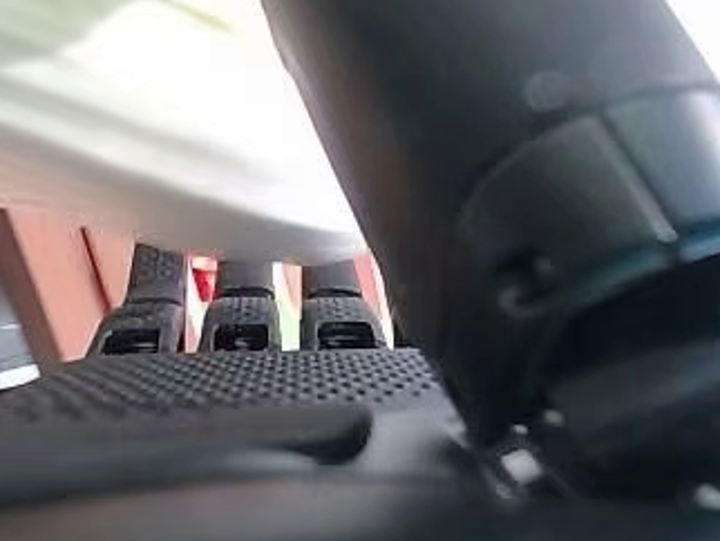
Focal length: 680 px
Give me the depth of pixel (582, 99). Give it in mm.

Roughly 55 millimetres from the viewpoint.

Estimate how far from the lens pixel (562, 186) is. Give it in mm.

55 millimetres from the camera.

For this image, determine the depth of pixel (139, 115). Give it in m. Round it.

Depth: 0.10 metres.

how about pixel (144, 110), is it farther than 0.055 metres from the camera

yes

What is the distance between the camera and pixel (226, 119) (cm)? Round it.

The depth is 10 centimetres.

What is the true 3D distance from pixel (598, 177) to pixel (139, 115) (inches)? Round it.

approx 3 inches

